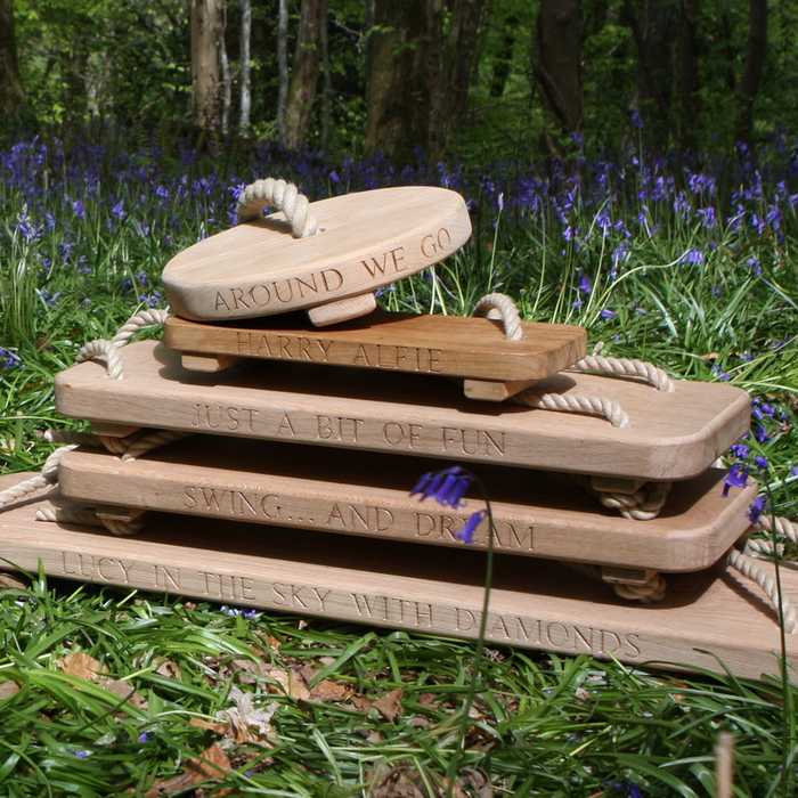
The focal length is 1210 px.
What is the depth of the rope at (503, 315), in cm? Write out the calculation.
Edges: (477, 302), (523, 334)
Real size ≈ 13.1 cm
Size in pixels = √((523 − 477)² + (334 − 302)²) = 56 px
Distance = focal length × real size / size in pixels = 1210 × 13.1 / 56 = 283.1 cm
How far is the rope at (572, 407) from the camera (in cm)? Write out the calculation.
Edges: (517, 399), (628, 424)
Real size ≈ 24.5 cm
Size in pixels = √((628 − 517)² + (424 − 399)²) = 114 px
Distance = focal length × real size / size in pixels = 1210 × 24.5 / 114 = 260.0 cm
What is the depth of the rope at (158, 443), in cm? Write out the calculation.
Edges: (121, 460), (183, 432)
Real size ≈ 16.6 cm
Size in pixels = √((183 − 121)² + (460 − 432)²) = 68 px
Distance = focal length × real size / size in pixels = 1210 × 16.6 / 68 = 295.4 cm
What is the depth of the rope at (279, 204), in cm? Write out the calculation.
Edges: (236, 206), (318, 228)
Real size ≈ 21.3 cm
Size in pixels = √((318 − 236)² + (228 − 206)²) = 85 px
Distance = focal length × real size / size in pixels = 1210 × 21.3 / 85 = 303.2 cm
